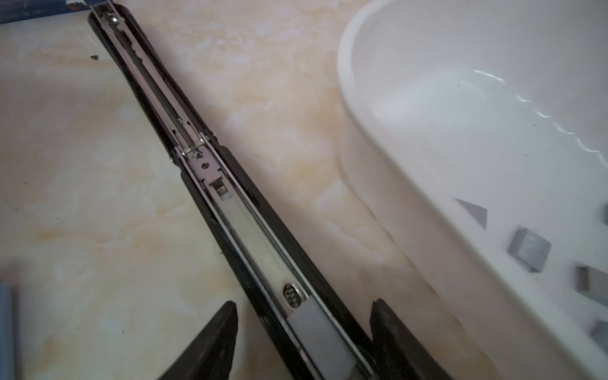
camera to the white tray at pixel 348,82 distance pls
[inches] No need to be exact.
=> Its depth is about 3 inches.
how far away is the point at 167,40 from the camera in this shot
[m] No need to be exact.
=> Approximately 0.18 meters.
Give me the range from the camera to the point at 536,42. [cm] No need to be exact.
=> It's 13 centimeters away.
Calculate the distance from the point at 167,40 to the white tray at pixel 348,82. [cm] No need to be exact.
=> Straight line: 19 centimeters.
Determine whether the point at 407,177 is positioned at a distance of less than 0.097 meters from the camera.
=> Yep.
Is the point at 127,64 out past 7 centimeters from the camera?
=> Yep.
